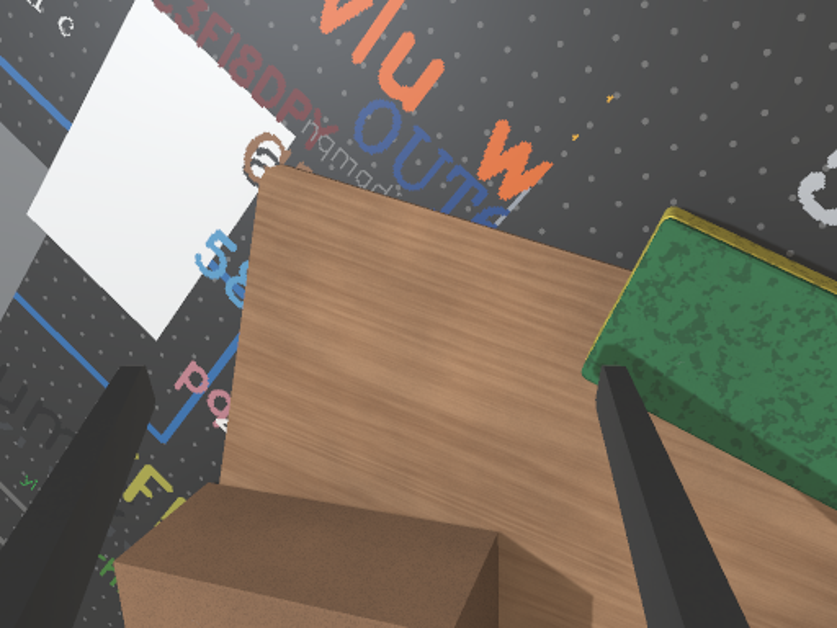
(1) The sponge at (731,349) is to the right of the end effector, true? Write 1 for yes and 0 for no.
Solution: 1
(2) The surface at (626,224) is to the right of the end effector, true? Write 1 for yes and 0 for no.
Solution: 1
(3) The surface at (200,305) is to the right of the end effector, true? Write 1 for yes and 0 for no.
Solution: 0
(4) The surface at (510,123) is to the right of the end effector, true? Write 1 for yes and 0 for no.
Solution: 1
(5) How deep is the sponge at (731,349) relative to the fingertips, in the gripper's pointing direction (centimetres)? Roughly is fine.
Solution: 6 cm.
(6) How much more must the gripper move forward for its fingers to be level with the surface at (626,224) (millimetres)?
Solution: 110 mm.
